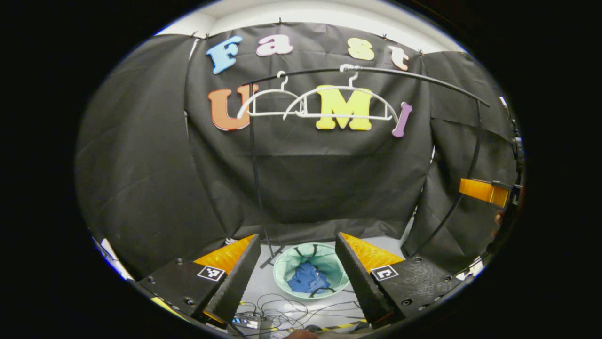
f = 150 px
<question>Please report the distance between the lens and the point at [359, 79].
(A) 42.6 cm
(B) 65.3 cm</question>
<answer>B</answer>
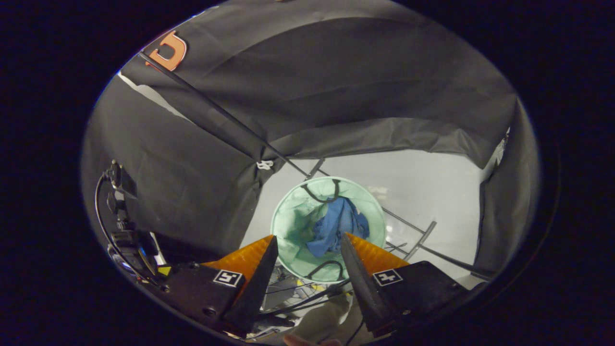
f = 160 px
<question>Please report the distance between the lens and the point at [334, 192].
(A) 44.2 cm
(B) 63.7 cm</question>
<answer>A</answer>
